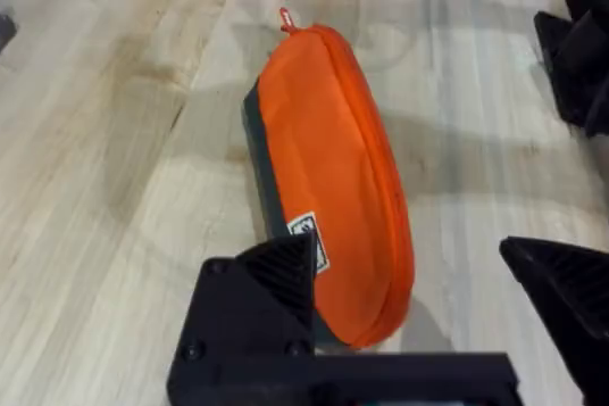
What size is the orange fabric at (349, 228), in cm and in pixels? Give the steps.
Physical span ≈ 21.5 cm
Endpoints: (296, 30), (380, 341)
Apparent span = sqrt((380 - 296)^2 + (341 - 30)^2) = 322 px
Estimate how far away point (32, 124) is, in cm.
29.3
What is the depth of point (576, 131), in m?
0.45
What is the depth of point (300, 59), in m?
0.28
